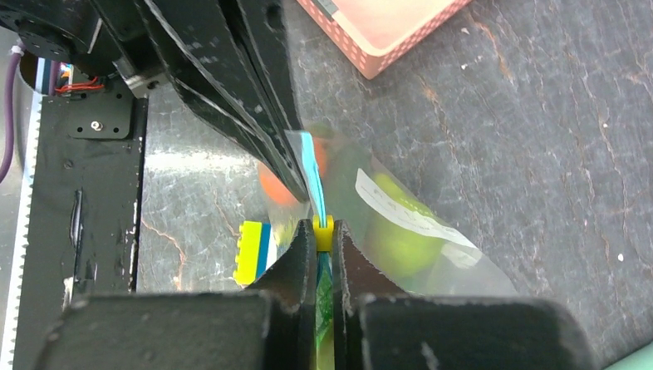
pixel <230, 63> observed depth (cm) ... 13
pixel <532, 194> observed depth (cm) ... 42
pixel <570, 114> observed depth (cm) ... 43
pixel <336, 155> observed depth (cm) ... 41
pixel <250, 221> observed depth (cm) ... 37
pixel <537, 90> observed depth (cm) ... 43
